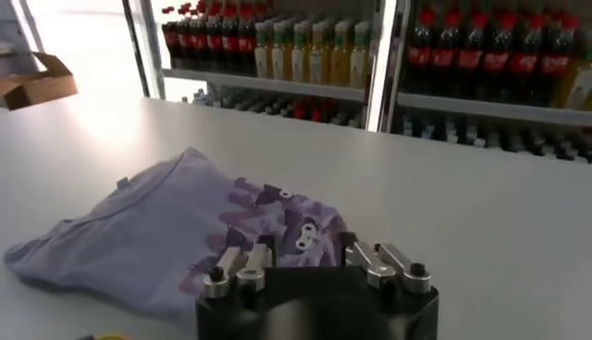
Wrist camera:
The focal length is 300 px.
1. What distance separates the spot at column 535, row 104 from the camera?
0.890 meters
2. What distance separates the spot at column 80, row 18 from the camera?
2.123 meters
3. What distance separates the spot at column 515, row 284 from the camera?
0.271 meters
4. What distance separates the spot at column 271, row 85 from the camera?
1.141 meters
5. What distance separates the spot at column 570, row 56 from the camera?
0.815 meters
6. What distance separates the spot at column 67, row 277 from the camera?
0.249 meters
